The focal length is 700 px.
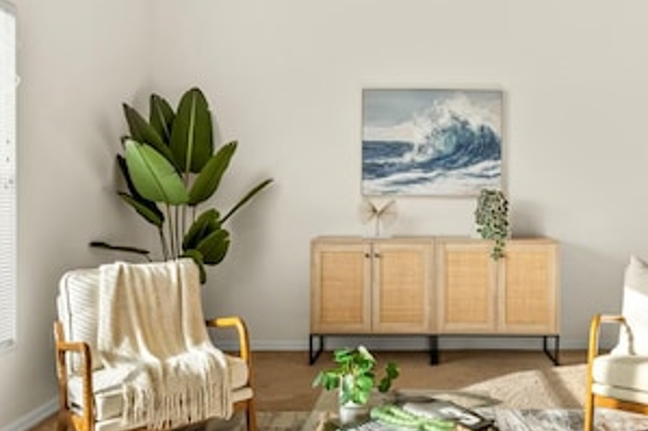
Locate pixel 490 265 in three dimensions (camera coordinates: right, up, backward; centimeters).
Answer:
(120, -36, -490)

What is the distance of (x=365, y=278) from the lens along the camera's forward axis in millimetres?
5024

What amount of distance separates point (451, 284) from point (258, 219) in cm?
160

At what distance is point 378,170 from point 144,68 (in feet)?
6.30

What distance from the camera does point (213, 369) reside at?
3.40 meters

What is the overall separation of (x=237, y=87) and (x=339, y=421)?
11.3ft

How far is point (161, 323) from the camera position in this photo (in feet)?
12.1

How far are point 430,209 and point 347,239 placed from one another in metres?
0.71

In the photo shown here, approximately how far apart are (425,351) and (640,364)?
2301mm

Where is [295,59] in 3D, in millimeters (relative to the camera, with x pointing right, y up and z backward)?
(-196, 1213, -5470)

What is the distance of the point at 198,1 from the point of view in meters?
5.56

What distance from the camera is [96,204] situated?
16.0 feet

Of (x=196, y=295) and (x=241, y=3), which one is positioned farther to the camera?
(x=241, y=3)

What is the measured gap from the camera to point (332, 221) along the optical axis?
548 centimetres

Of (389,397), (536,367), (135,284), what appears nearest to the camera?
(389,397)

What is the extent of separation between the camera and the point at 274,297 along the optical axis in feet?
18.3

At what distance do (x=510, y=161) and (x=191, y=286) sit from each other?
2667 millimetres

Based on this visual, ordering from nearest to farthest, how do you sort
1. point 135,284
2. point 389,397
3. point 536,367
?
point 389,397
point 135,284
point 536,367

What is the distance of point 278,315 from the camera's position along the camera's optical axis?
5580 mm

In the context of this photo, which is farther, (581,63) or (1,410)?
(581,63)

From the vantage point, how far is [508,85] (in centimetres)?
522

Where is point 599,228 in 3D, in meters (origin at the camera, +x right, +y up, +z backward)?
(2.13, -0.11, -5.16)

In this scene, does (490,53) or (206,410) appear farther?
(490,53)
